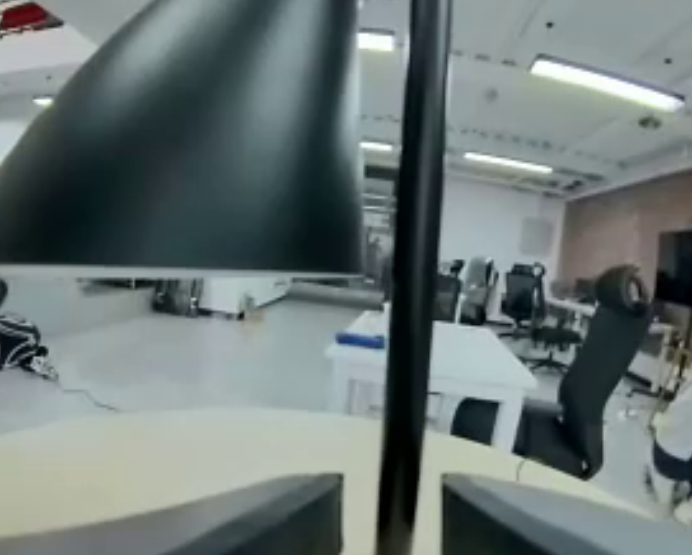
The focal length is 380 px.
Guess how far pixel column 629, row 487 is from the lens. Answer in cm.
161.9 centimeters

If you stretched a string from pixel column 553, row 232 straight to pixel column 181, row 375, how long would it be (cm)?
465.0 centimeters

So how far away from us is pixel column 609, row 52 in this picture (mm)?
2313 millimeters

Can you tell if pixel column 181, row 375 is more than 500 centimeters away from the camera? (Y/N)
N

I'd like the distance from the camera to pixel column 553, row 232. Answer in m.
4.686 meters

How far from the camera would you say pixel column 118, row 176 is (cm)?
8.5 centimeters

